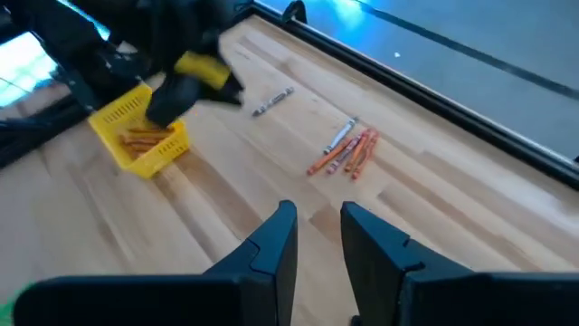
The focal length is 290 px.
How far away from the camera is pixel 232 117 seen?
533 millimetres

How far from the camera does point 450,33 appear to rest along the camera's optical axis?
189.1 centimetres

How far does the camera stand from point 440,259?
6.4cm

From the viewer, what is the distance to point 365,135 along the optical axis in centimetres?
47.1

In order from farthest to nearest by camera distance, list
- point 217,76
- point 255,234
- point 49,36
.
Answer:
point 49,36, point 217,76, point 255,234

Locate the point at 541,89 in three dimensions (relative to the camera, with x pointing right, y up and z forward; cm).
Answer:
(133.1, 40.1, 157.1)

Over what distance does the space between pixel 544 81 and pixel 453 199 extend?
174.2 centimetres

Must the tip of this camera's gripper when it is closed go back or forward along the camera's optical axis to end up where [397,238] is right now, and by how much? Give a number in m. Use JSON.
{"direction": "back", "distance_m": 0.035}

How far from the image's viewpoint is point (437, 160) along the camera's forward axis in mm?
435

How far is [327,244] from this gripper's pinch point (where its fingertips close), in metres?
0.296

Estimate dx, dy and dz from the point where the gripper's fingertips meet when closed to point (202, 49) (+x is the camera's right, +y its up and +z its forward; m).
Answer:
(-0.104, 0.132, 0.182)

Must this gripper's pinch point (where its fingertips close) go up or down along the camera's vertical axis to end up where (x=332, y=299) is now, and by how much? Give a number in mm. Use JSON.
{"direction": "down", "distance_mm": 146}

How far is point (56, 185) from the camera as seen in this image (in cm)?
49.7

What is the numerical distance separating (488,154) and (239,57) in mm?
496

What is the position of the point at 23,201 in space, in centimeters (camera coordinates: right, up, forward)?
(-45.7, -6.4, 48.8)

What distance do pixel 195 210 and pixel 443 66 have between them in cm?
179.4

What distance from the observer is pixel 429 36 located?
1.908 m

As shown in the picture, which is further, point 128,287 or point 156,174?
point 156,174

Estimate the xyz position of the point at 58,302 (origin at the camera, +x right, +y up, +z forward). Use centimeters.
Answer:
(-2.8, -1.6, 3.4)

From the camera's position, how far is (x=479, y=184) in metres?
0.407

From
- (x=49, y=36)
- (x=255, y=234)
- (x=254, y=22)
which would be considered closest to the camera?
(x=255, y=234)

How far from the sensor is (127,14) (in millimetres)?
248

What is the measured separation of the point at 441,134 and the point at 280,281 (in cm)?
46.5

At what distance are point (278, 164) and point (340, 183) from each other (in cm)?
10.3

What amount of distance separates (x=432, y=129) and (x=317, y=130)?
18.3cm

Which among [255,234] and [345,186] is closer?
[255,234]

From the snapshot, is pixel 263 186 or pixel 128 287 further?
pixel 263 186
